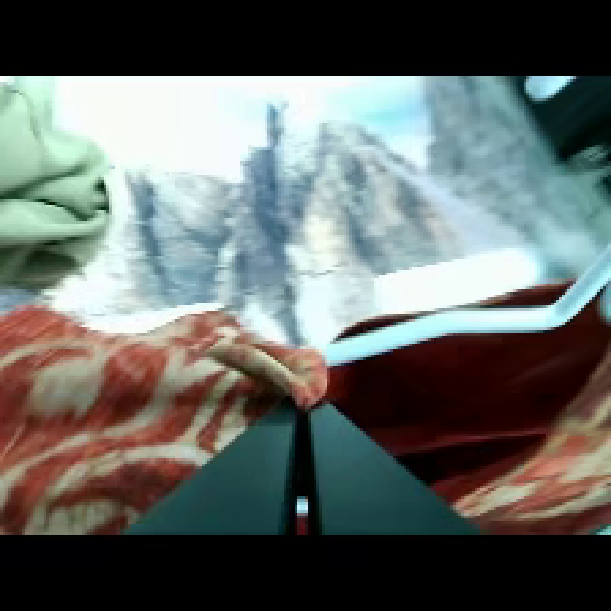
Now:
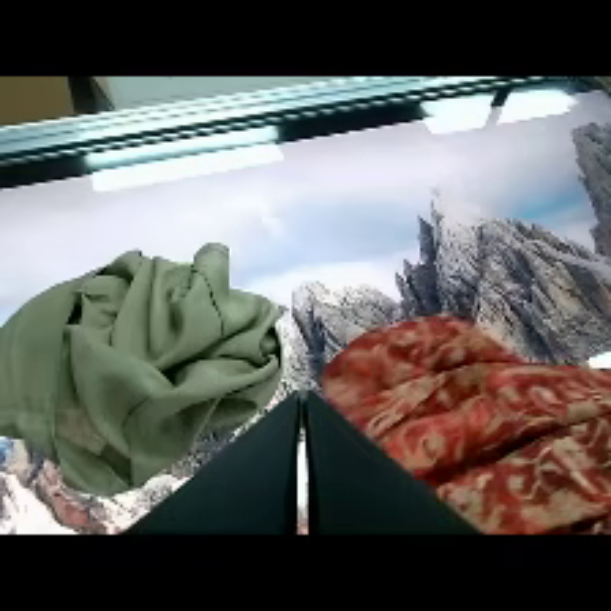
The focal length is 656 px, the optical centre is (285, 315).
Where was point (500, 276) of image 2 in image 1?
[335, 176]
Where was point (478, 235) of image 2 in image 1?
[320, 132]
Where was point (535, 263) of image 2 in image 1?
[369, 169]
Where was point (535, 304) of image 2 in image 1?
[363, 208]
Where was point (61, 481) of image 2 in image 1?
out of view
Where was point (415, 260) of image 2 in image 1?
[260, 144]
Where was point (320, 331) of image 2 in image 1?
[149, 196]
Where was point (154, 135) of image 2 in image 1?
out of view
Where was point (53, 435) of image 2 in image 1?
out of view
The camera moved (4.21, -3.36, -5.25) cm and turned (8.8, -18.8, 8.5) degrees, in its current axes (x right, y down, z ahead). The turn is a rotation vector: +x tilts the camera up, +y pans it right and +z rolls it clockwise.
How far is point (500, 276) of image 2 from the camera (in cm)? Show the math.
Match in image 1: (335, 176)
Lens distortion: small
Corrected for the turn = (335, 176) rotated by (-8.8, 18.8, -8.5) degrees = (546, 250)
Shift in x = 546 − 500 = 46 px
Pixels from centre = 546 − 285 = 261 px
Depth = (focal length × move right − pixels from centre × move ahead) ÷ shift = (656 × 4.21 − 261 × (-5.25)) ÷ 46 = (2761.76 − (-1370.25)) ÷ 46 = 4132.01 ÷ 46 = 89.8 cm
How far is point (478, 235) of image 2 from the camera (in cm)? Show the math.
Match in image 1: (320, 132)
Lens distortion: small
Corrected for the turn = (320, 132) rotated by (-8.8, 18.8, -8.5) degrees = (521, 209)
Shift in x = 521 − 478 = 43 px
Pixels from centre = 521 − 285 = 236 px
Depth = (focal length × move right − pixels from centre × move ahead) ÷ shift = (656 × 4.21 − 236 × (-5.25)) ÷ 43 = (2761.76 − (-1239)) ÷ 43 = 4000.76 ÷ 43 = 93.0 cm
